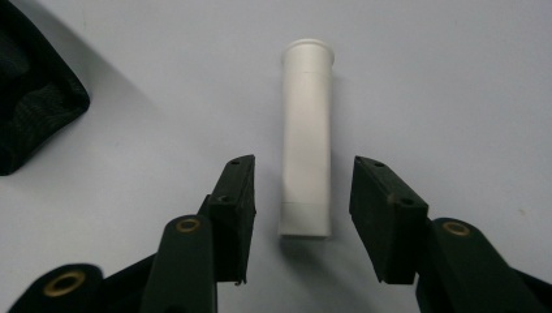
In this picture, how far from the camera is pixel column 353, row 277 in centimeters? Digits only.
11.7

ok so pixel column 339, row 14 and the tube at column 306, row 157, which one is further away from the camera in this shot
pixel column 339, row 14

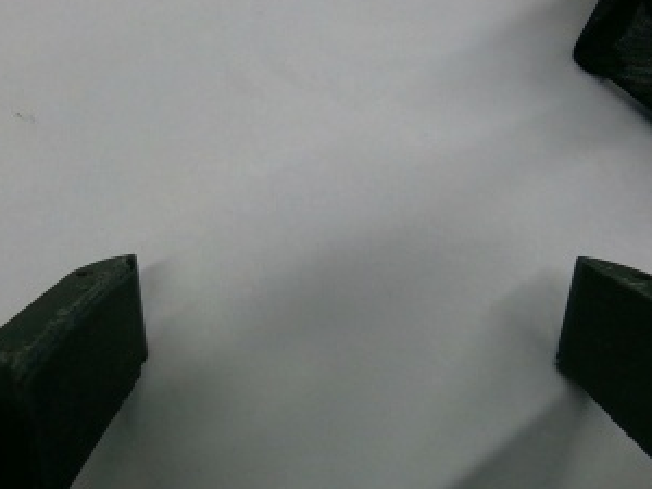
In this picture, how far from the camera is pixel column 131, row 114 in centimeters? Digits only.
13.5

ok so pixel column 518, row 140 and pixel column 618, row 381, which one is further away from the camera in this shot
pixel column 518, row 140

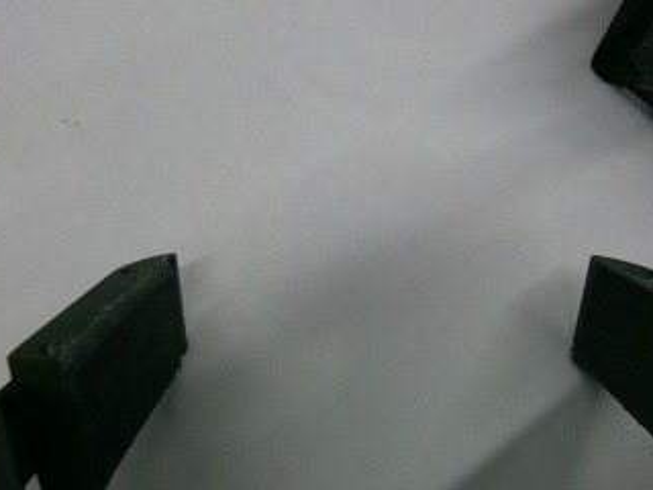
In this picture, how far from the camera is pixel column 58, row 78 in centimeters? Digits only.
14.7

